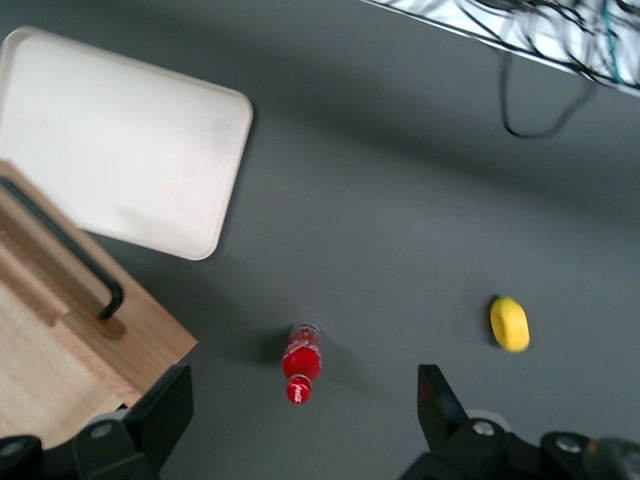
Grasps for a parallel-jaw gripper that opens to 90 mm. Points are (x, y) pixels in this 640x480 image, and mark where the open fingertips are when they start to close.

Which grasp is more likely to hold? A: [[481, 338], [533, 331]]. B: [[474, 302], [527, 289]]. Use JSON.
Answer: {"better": "A", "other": "slips"}

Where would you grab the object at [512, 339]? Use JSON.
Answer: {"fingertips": [[485, 327], [528, 321]]}

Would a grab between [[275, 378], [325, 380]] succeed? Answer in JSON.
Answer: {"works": true}

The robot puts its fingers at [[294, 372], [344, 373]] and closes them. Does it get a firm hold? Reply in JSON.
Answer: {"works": false, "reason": "finger_hits_object"}

